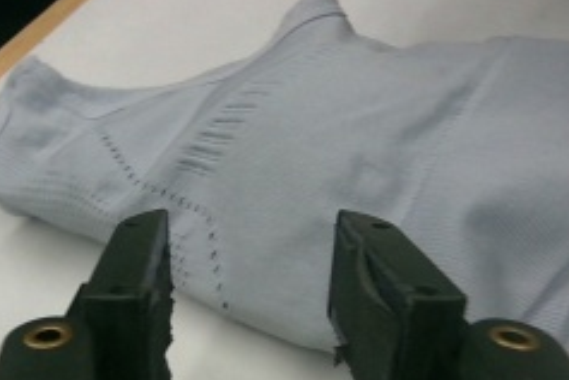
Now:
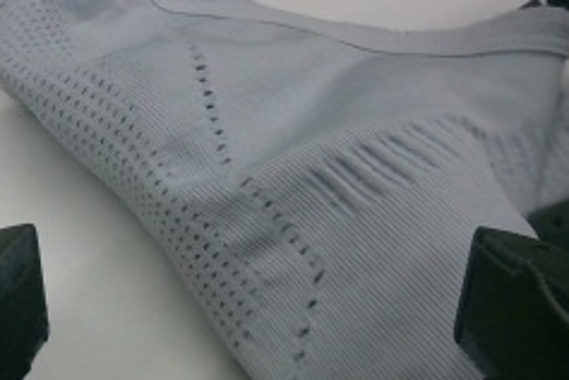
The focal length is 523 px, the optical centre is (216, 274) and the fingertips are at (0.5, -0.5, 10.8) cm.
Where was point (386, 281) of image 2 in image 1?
[242, 200]
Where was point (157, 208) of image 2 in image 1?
[107, 227]
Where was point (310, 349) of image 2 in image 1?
[221, 261]
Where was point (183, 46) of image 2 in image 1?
[95, 132]
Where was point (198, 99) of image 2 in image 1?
[109, 155]
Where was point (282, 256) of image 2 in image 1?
[186, 218]
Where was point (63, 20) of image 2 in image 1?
[27, 152]
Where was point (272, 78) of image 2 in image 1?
[153, 123]
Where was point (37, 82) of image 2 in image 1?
[18, 190]
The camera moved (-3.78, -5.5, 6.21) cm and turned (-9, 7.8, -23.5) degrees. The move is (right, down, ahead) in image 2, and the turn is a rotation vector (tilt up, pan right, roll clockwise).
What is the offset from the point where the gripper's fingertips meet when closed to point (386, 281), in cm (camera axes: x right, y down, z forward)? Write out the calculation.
Same point in image 1: (242, 200)
Lens distortion: small
Without the rotation = (242, 200) rotated by (9, -7.8, 23.5) degrees = (218, 119)
Disparity in x = 218 - 386 = -168 px
Pixels from centre = 218 - 216 = 2 px
Depth = (focal length × move right - pixels from centre × move ahead) / disparity = (523 × (-3.78) - 2 × 6.21) / (-168) = (-1976.94 - 12.42) / (-168) = -1989.36 / (-168) = 11.8 cm
Right of the camera = (x - centre x) × depth / focal length = (386 - 216) × 11.8 / 523 = 3.8 cm
Down from the camera = (y - centre y) × depth / focal length = (281 - 274) × 11.8 / 523 = 0.2 cm
From the fingertips = (right, down, depth) - fingertips = (3.8, 0.2, 11.8) - (0.5, -0.5, 10.8) = (3.3, 0.7, 1.0) cm
Would the fingertips close on that exact spot? maybe
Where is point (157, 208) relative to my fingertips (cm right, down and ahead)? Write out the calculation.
Same point in image 1: (107, 227)
Lens distortion: small
Without the rotation = (107, 227) rotated by (9, -7.8, 23.5) degrees = (75, 83)
Disparity in y = 83 - 208 = -125 px
Pixels from centre = 83 - 274 = -191 px
Depth = (focal length × move down - pixels from centre × move ahead) / disparity = (523 × (-5.5) - (-191) × 6.21) / (-125) = (-2876.5 - (-1186.11)) / (-125) = -1690.39 / (-125) = 13.5 cm
Right of the camera = (x - centre x) × depth / focal length = (157 - 216) × 13.5 / 523 = -1.5 cm
Down from the camera = (y - centre y) × depth / focal length = (208 - 274) × 13.5 / 523 = -1.7 cm
From the fingertips = (right, down, depth) - fingertips = (-1.5, -1.7, 13.5) - (0.5, -0.5, 10.8) = (-2.0, -1.2, 2.7) cm
Would the fingertips close on that exact spot? no
